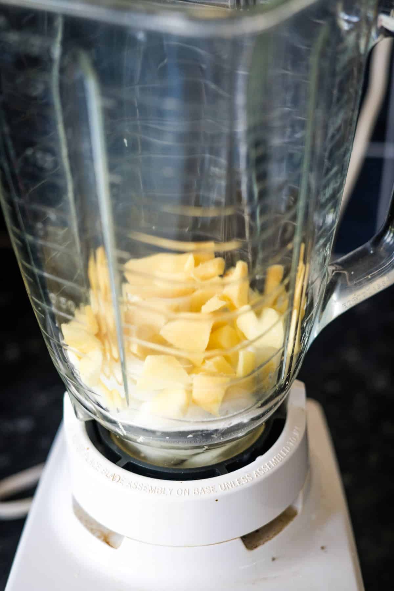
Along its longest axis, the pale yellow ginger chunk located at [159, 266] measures 0.028 m.
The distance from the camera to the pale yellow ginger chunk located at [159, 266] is 0.396 m.
